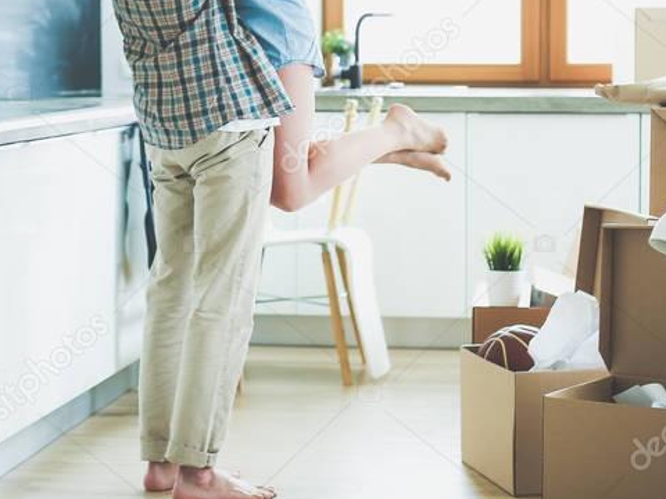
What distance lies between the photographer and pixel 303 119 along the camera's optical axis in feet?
10.6

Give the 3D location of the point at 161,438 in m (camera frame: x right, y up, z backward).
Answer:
(-0.38, -0.42, -3.29)

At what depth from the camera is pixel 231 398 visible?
3.19 meters

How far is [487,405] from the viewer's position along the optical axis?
3.31 m

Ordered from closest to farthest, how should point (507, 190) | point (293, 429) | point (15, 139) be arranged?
point (15, 139), point (293, 429), point (507, 190)

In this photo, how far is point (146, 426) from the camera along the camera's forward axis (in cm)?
330

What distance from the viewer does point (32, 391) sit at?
3.36 meters

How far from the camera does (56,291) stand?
11.4ft

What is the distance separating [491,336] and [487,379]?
180 mm

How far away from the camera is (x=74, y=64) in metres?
4.74

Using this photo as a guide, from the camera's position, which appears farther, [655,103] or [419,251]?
[419,251]

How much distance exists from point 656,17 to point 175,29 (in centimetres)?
174

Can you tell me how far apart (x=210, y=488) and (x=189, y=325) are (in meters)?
0.35

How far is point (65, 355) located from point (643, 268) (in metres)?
1.37

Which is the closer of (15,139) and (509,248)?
(15,139)

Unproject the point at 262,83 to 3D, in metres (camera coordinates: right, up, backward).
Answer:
(-0.14, 0.34, -3.04)

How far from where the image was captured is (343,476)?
336 cm

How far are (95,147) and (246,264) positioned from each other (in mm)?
769

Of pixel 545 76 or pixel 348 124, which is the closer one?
pixel 348 124

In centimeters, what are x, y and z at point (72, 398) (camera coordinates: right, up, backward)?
(-63, -36, -363)

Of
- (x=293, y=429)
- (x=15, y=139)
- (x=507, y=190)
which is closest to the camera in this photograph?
(x=15, y=139)

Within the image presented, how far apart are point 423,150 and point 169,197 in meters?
0.69

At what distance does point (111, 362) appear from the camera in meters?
3.87
